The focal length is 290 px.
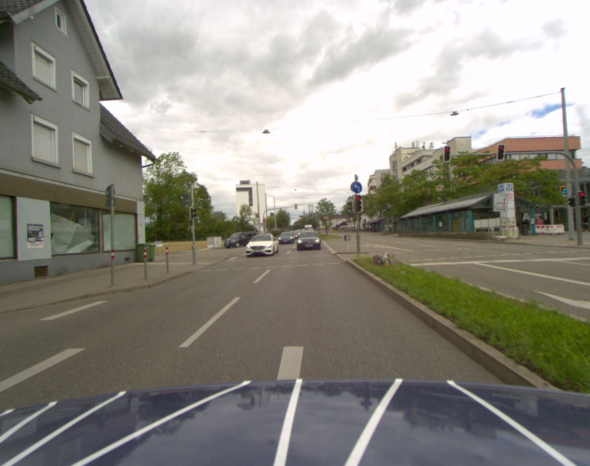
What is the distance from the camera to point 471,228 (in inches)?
1189

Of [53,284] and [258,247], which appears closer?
[53,284]

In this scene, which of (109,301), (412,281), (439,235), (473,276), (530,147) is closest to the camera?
(412,281)

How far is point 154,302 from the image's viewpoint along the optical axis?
7643mm

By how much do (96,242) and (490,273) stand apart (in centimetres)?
1835

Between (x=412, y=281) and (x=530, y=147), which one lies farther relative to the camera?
(x=530, y=147)

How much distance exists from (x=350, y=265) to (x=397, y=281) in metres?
4.25

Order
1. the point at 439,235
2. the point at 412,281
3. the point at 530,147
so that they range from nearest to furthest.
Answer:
the point at 412,281, the point at 439,235, the point at 530,147

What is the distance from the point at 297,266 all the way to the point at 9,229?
1038 centimetres

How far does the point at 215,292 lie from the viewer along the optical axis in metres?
8.52

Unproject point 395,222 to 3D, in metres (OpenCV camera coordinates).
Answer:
(20.40, -2.12, 59.31)

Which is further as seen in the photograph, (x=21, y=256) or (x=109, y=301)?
(x=21, y=256)

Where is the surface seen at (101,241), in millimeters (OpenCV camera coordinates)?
(-9086, 422, 14090)

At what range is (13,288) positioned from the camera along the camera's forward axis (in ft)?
31.4

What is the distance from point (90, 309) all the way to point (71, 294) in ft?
6.48

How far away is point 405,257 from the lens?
15.5m

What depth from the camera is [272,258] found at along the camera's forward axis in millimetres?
18464

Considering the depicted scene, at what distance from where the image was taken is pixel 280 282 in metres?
9.68

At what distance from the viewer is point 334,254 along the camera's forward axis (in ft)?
60.3

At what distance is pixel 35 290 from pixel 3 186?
3.52 metres

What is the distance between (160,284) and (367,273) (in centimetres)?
682

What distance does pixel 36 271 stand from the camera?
10683mm

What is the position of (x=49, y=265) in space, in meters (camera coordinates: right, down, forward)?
(-9.11, 1.21, 11.16)
